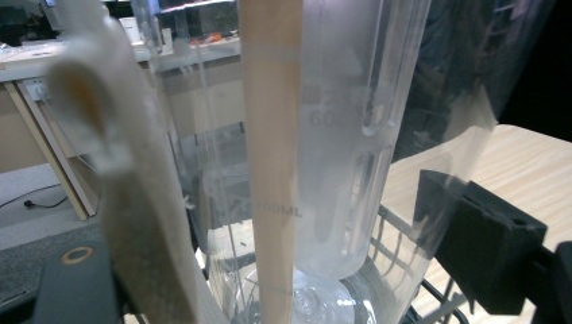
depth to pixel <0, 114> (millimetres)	1117
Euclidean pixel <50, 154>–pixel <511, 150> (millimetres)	1586
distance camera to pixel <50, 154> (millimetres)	1248
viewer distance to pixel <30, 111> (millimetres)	1146
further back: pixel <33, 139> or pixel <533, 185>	pixel <33, 139>
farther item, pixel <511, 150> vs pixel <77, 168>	pixel <77, 168>
